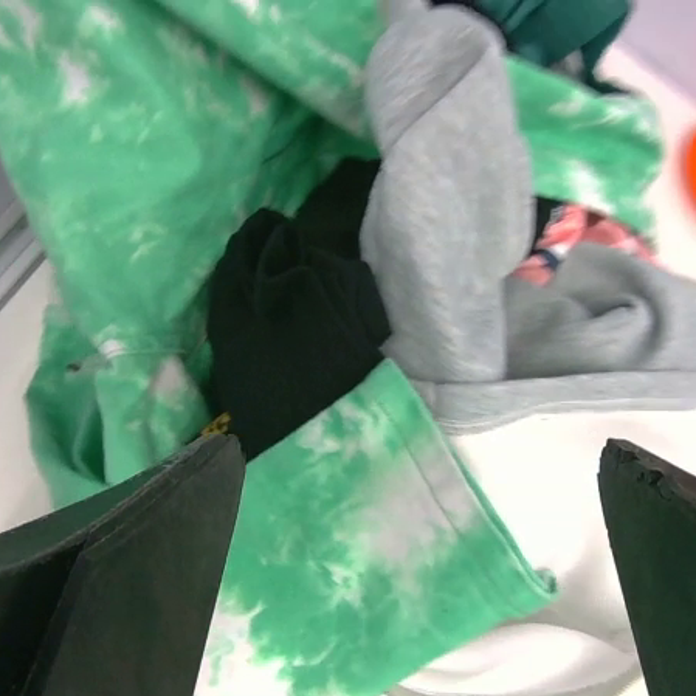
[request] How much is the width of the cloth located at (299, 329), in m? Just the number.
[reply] 0.084
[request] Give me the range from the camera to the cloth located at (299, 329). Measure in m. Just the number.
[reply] 0.267
